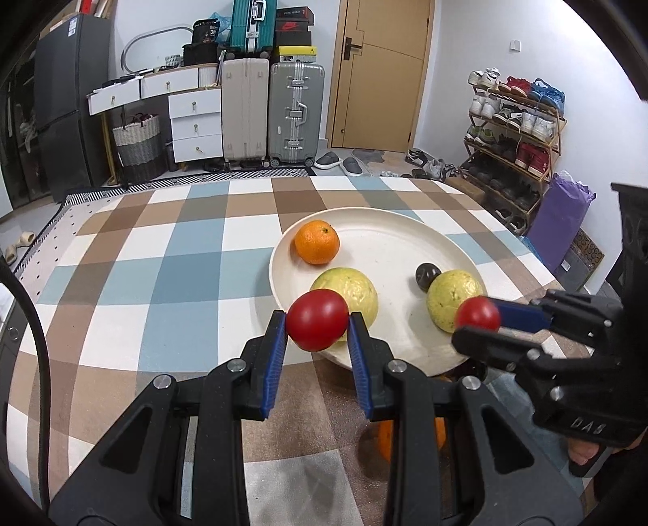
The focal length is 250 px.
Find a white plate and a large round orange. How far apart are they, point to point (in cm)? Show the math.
White plate: pixel (383, 243), depth ≈ 26.5 cm
Large round orange: pixel (316, 240), depth ≈ 21.1 cm
Gap in the image plane ≈ 7.3 cm
Depth gap = 26.5 - 21.1 = 5.4 cm
Distance = sqrt(gap in the image plane^2 + depth gap^2) = sqrt(7.3^2 + 5.4^2) = 9.1 cm
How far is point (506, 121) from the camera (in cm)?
107.8
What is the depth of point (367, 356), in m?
0.085
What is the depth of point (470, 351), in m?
0.109
